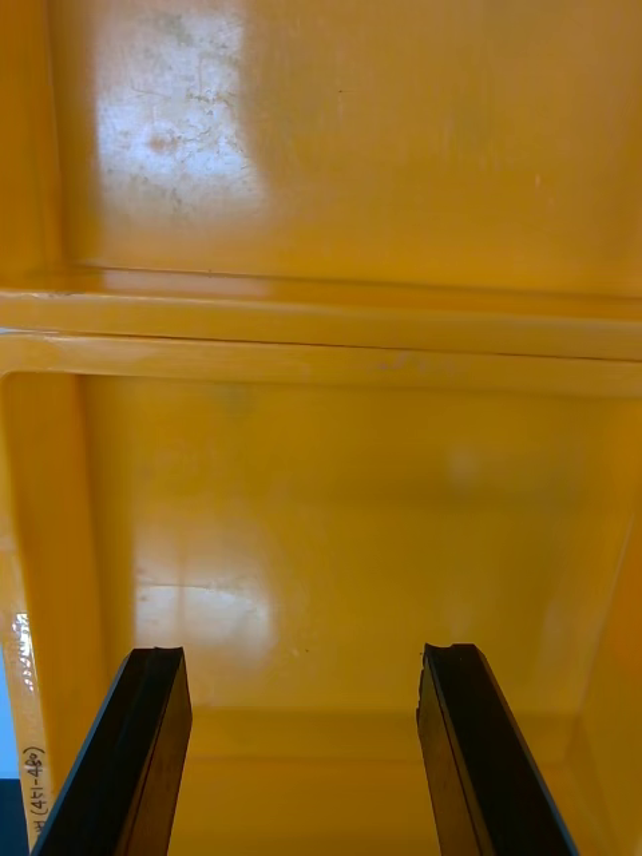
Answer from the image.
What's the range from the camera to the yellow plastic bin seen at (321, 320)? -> 193 millimetres
